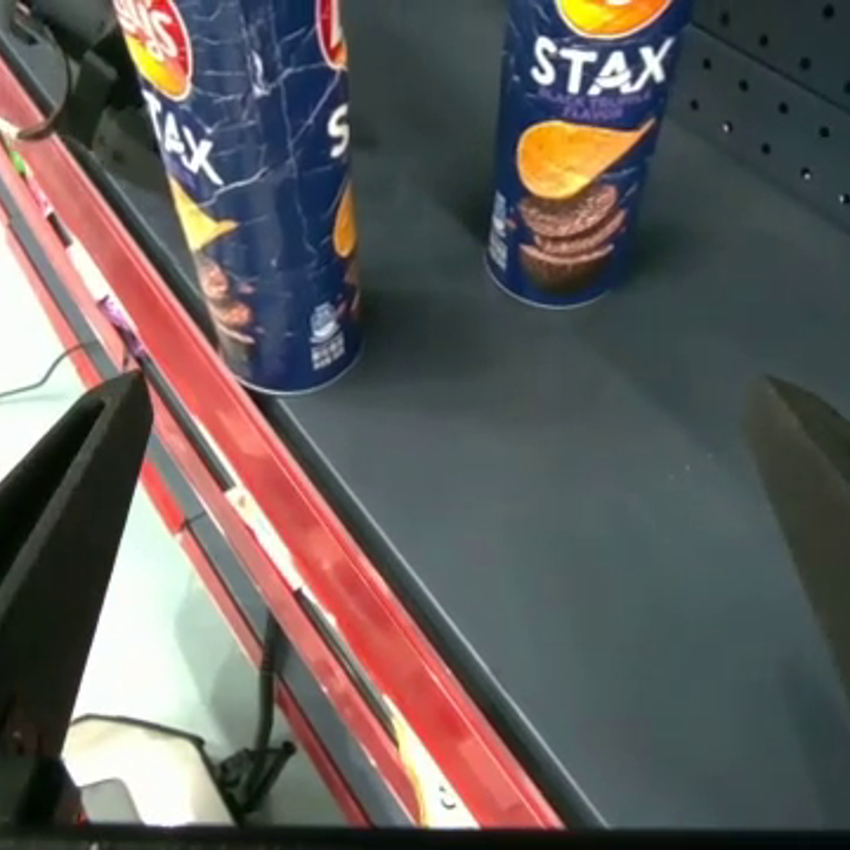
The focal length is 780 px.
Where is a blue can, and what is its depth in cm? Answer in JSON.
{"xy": [589, 48], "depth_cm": 24.9}
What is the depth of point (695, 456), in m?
0.30
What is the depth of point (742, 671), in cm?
25.7
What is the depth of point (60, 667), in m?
0.09
